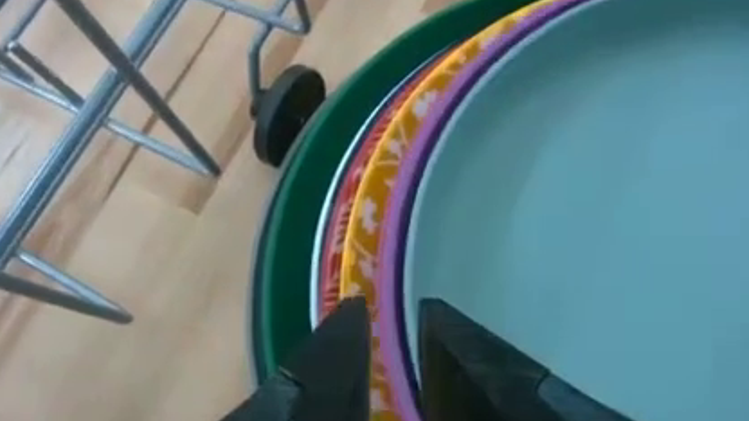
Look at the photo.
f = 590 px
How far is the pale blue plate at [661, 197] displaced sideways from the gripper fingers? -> I'd say 83 mm right.
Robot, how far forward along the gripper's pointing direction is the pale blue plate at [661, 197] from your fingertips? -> That'd be 65 mm.
